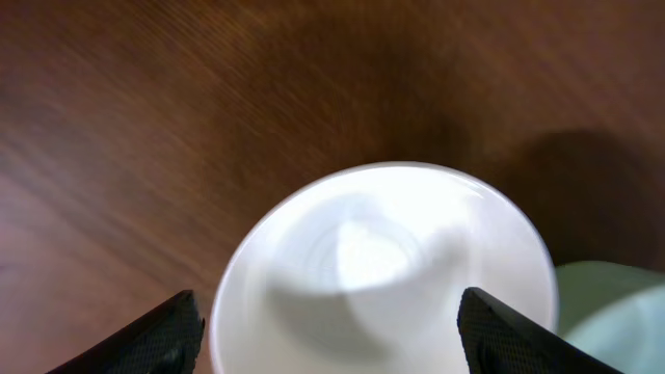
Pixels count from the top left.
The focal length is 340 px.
depth at the surface at 229,105 (centimetres):
13.9
the surface at 554,300 depth from viewpoint (centimetres):
11.8
depth reading for the surface at 344,110 (centimetres):
14.4
d(the surface at 554,300, the surface at 99,184) (centimetres):
18.3
the surface at 204,86 camera depth (centimetres):
13.7
camera-to-surface at 278,118 distance (centimetres):
14.2
